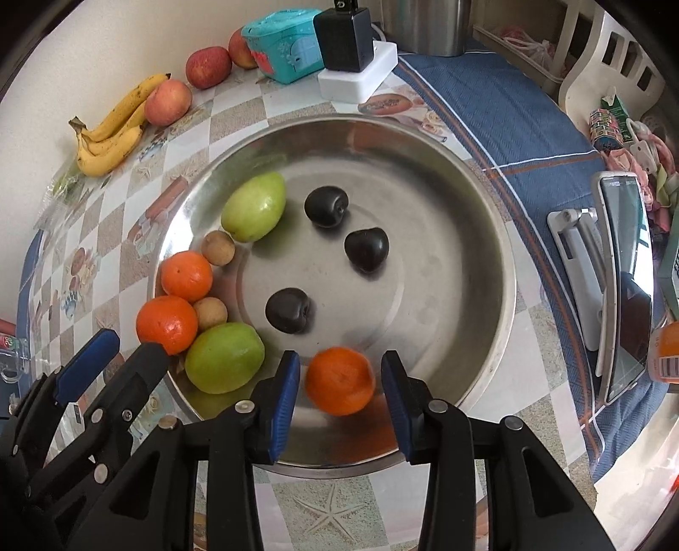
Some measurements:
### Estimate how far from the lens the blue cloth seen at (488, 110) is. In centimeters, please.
The camera is 18.0 cm from the blue cloth seen at (488, 110).

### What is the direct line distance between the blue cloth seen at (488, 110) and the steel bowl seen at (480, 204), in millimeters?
That's roughly 155 mm.

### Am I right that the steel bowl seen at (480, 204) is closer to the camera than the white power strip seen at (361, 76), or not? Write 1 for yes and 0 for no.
1

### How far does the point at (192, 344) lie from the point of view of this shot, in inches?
Somewhere near 5.1 in.

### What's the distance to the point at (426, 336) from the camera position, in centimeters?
Depth: 14.4 cm.

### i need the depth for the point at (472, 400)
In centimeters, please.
Close to 10.3 cm.

